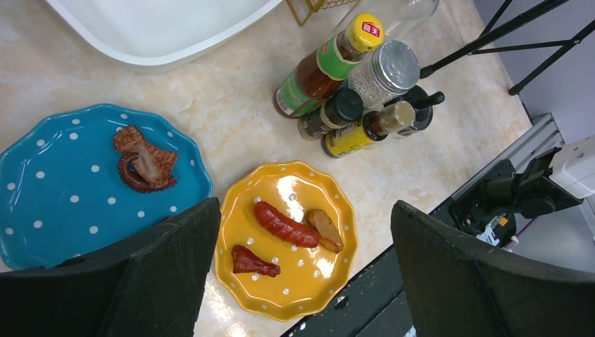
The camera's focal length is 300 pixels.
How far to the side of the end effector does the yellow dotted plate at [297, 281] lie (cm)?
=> left by 0.6
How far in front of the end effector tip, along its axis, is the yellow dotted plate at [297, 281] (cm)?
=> 5.9
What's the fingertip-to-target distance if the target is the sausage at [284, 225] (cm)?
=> 22.2
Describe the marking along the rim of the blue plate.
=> The rim of the blue plate is marked with small white dots.
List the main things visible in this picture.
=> Blue plate, yellow plate, food pieces, bottles and jars, white container, black gripper fingers
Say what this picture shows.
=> A black gripper reaches over a speckled surface holding a blue plate and a yellow plate with food-like items, a group of bottles and jars, and part of a white container.
